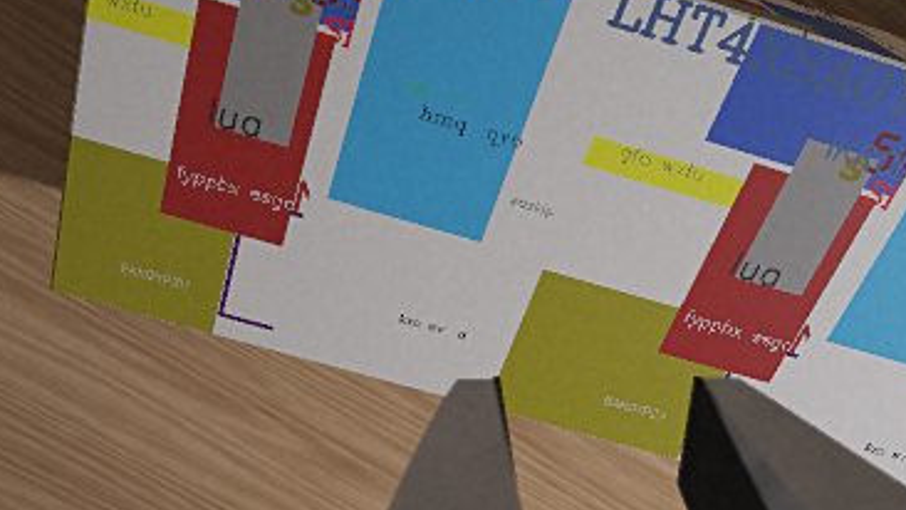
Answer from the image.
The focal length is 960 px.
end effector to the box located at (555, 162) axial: 10.0 centimetres.
